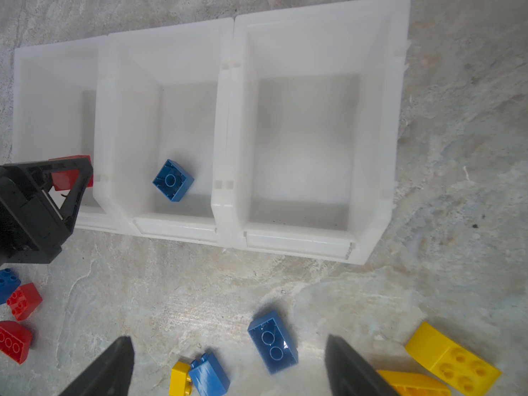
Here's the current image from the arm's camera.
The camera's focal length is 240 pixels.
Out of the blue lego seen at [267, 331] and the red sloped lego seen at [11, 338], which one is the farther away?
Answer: The red sloped lego
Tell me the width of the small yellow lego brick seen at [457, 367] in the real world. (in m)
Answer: Approx. 0.031 metres
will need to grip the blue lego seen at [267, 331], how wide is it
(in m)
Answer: Approx. 0.035 metres
